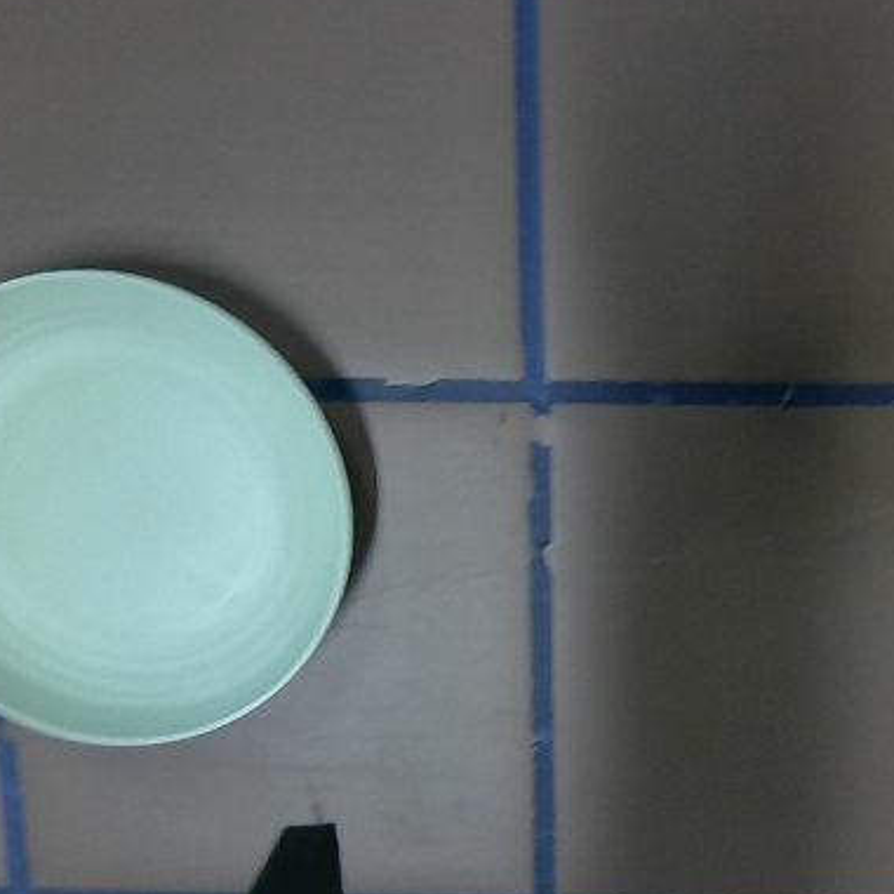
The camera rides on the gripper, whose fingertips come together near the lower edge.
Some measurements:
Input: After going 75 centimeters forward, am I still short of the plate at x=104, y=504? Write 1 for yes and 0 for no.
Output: 0
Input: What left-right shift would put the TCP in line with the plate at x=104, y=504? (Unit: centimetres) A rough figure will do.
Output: Estimate: 22 centimeters to the left.
